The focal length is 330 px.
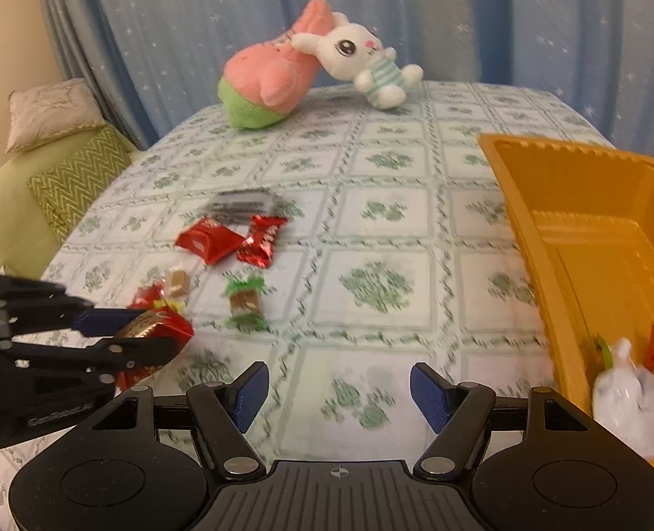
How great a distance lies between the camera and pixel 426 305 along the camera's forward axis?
0.704ft

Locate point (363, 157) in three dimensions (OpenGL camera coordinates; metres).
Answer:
(0.040, 0.121, -0.363)

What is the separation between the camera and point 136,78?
100.5cm

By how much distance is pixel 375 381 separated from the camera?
0.603ft

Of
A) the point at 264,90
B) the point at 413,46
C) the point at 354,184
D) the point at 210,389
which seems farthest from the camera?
the point at 413,46

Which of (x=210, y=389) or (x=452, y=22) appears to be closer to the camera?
(x=210, y=389)

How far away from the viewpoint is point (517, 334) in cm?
18.4

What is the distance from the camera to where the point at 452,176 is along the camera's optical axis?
313 millimetres

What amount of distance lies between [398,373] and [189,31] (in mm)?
1087

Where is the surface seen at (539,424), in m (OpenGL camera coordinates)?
(0.050, -0.037, -0.062)

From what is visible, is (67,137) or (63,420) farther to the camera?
(67,137)

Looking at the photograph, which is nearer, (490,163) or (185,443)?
(185,443)

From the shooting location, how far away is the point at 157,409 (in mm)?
77

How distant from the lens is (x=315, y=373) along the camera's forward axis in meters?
0.194

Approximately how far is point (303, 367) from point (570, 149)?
28.1 centimetres

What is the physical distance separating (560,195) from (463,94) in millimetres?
356

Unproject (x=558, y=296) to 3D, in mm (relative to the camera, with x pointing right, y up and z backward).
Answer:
(106, -13, -128)

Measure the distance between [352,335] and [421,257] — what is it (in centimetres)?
8.3

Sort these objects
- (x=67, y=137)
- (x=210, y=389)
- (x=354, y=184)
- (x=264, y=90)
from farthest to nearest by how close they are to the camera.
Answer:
1. (x=67, y=137)
2. (x=264, y=90)
3. (x=354, y=184)
4. (x=210, y=389)

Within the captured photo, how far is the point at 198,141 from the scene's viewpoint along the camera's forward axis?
20.64 inches

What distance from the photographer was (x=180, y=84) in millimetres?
970

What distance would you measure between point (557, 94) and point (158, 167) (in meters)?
0.799

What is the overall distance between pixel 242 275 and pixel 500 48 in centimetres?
70.9
